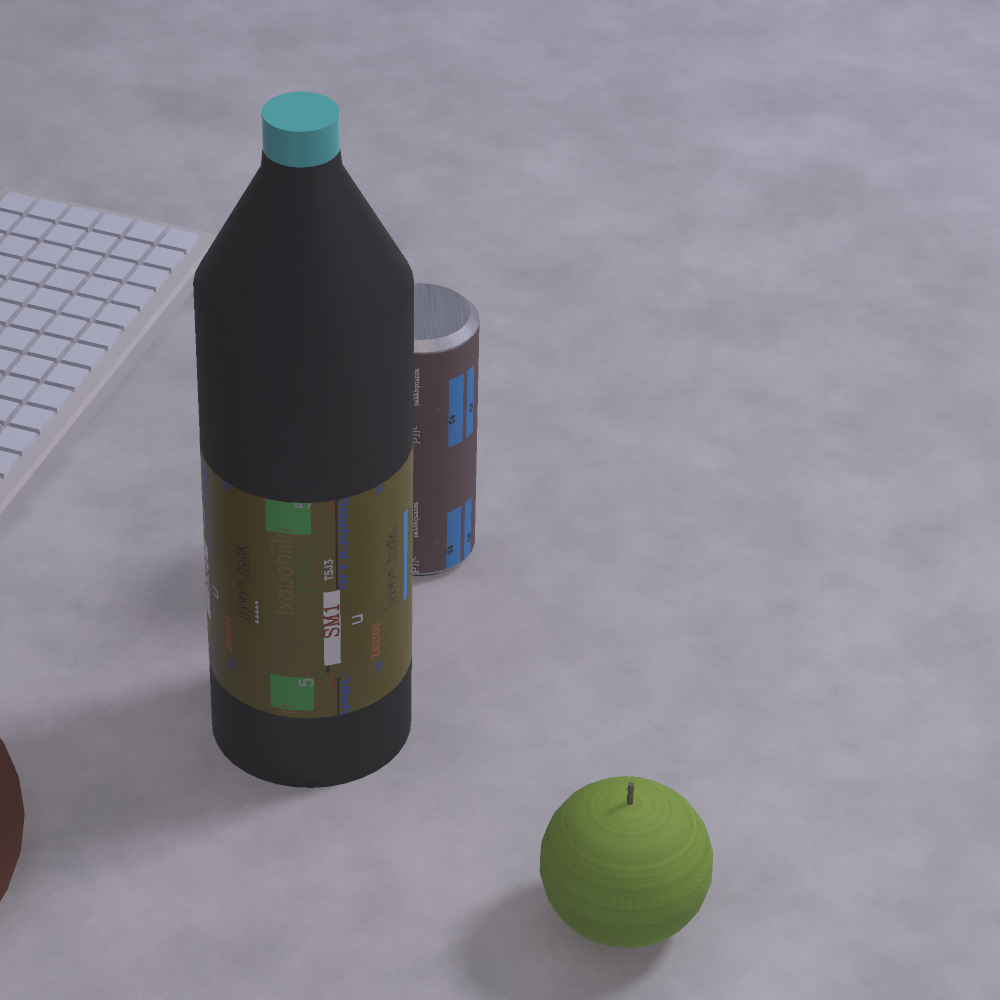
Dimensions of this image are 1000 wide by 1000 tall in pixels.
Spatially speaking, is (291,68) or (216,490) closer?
(216,490)

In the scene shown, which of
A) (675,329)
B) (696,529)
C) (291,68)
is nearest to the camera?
(696,529)

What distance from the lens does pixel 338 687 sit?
1390 mm

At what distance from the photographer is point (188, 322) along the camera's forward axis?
5.576 feet

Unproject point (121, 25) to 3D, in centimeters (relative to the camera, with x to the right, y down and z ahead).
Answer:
(-22.3, -27.9, 194.2)

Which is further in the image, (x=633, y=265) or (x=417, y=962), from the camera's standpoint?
(x=633, y=265)

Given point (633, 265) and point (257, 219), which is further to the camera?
point (633, 265)

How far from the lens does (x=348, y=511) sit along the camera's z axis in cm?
133.5

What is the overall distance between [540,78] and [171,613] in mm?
520

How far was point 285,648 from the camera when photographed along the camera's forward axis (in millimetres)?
1375

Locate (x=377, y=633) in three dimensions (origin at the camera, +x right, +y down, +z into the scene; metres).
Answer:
(-0.051, 0.056, 1.384)

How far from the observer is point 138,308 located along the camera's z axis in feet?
5.516

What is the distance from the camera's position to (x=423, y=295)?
148.5cm

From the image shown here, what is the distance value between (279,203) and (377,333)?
2.54 inches

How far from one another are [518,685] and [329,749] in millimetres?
109

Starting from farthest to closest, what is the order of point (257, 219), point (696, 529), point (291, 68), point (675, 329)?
point (291, 68) → point (675, 329) → point (696, 529) → point (257, 219)

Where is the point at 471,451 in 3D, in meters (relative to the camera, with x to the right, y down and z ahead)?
(-0.013, -0.022, 1.508)

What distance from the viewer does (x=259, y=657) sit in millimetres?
1382

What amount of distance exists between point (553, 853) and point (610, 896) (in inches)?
1.23

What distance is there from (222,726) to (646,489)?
274 mm

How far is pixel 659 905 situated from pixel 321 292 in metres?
0.278

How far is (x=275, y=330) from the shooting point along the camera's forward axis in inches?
50.39

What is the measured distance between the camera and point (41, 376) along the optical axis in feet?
5.347
